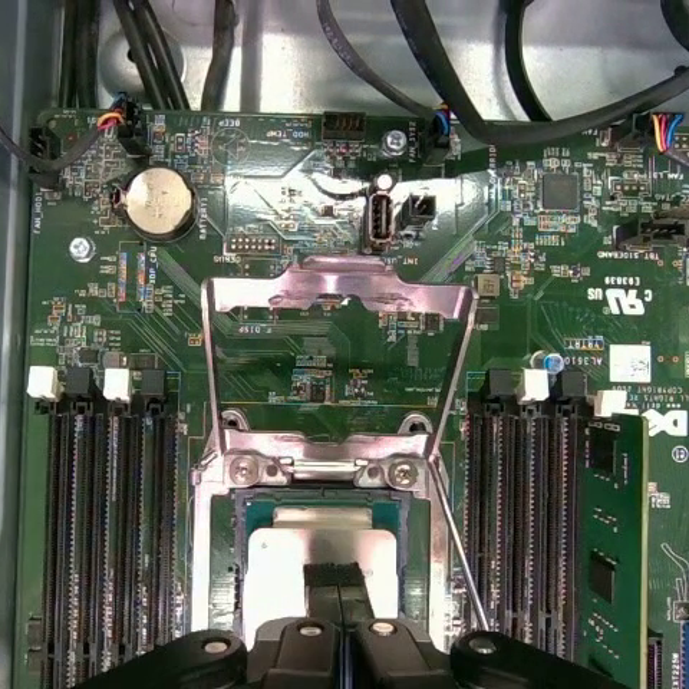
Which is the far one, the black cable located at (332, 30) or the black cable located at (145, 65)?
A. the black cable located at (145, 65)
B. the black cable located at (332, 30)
A. the black cable located at (145, 65)
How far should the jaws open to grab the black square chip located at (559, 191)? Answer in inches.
0.5 inches.
